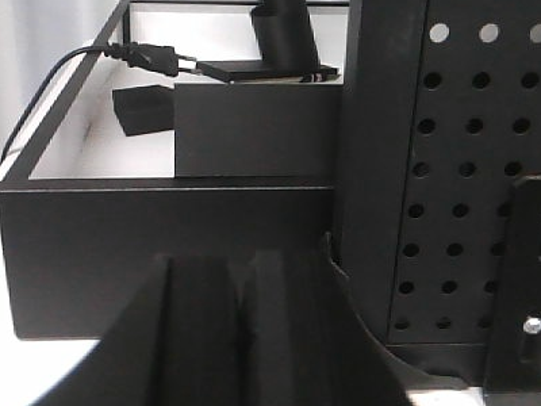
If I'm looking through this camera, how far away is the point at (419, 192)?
~23.6 cm

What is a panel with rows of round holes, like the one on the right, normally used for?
It is normally used for mounting or hanging parts and tools.

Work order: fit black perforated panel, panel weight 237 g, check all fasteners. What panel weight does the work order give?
The work order gives a panel weight of 237 g.

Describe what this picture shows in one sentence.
Black box-like structures stand on a white surface beside a black panel full of round holes, with a dark cable and some small dark objects at the top and blurry dark gripper fingers at the bottom.

